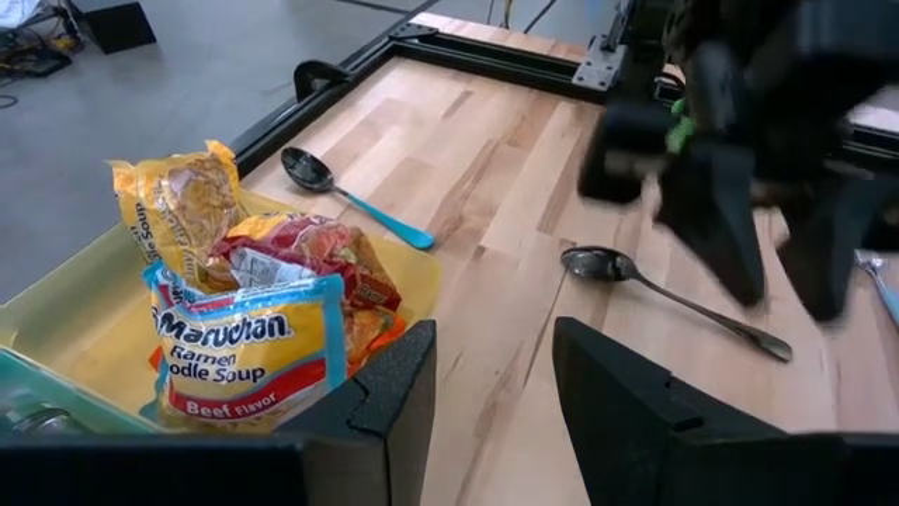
Am I to the right of the blue spoon handle at <408, 231>, meaning I should slide left? Answer: yes
How far ahead of the fingertips is the blue spoon handle at <408, 231>, measured along the gripper's pointing direction? Give it in inches. Round it. Answer: Around 13 inches to go.
To aim straight at the Maruchan ramen noodle soup packet at <254, 352>, how far up or down in the tool frame should the gripper travel? Give it in inches. Round it. Answer: 3 inches down.
How much left-right adjustment before the fingers are lined up with the Maruchan ramen noodle soup packet at <254, 352>? Give it in inches. Round it. Answer: Looks like 5 inches left.
